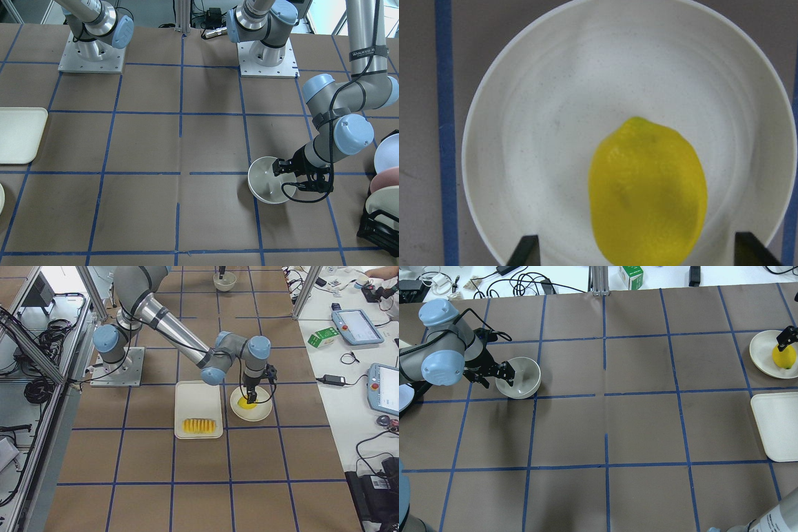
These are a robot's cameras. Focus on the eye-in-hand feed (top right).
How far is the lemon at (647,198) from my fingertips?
~27mm
